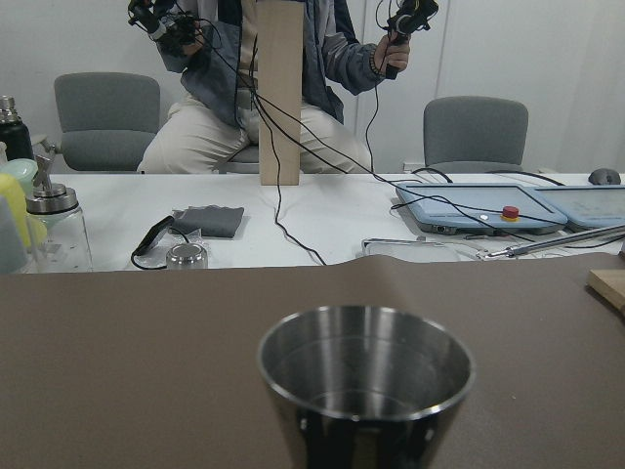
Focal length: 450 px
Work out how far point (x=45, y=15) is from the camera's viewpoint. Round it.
1.91 meters
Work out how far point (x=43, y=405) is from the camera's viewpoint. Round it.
0.31 meters
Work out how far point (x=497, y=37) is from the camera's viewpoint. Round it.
2.29 meters
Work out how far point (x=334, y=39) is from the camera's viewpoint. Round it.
1.40 meters
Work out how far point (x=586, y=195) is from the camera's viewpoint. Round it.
1.02 meters
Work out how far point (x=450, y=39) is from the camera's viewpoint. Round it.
2.26 meters
